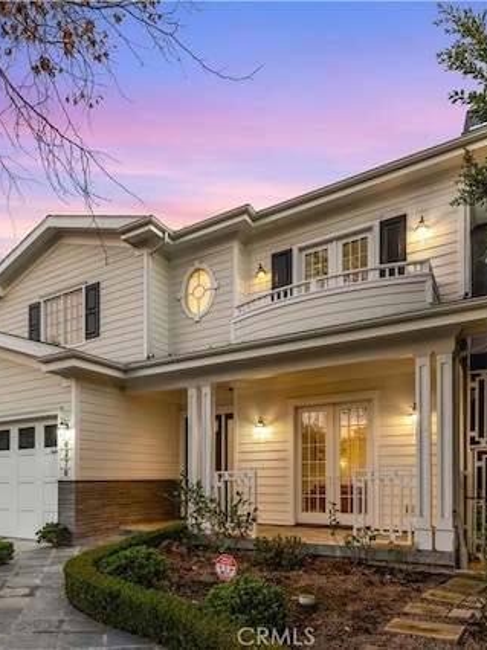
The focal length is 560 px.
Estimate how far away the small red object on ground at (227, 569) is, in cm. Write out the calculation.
Edge pixels: (225, 553), (225, 581)
Actual size ≈ 28.1 cm
Apparent size = 581 − 553 = 28 px
Distance = focal length × actual size ÷ apparent size = 560 × 28.1 ÷ 28 = 562.0 cm
